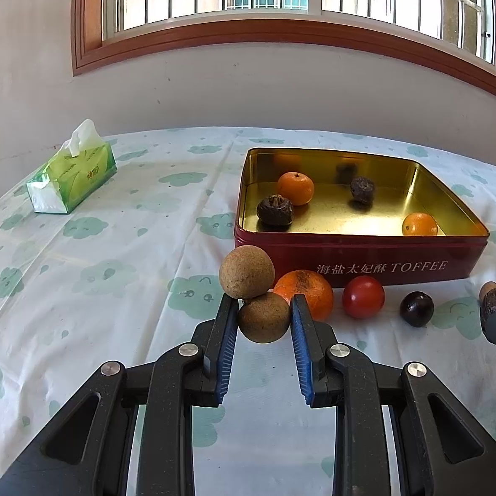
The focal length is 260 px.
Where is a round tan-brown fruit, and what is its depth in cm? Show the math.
Pixel: (263, 317)
Edges: (240, 329), (290, 309)
Size in pixels = √((290 - 240)² + (329 - 309)²) = 54 px
True size ≈ 2.4 cm
Depth = focal length · true size / size in pixels = 260 · 2.4 / 54 = 11.6 cm
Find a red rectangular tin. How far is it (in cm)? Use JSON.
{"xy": [362, 258], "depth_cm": 18.1}
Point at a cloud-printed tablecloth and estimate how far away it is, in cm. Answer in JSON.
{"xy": [51, 285], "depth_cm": 18.5}
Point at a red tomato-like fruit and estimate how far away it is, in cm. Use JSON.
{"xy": [363, 297], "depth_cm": 16.3}
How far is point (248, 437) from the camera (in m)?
0.110
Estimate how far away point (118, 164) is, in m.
0.418
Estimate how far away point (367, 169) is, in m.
0.326
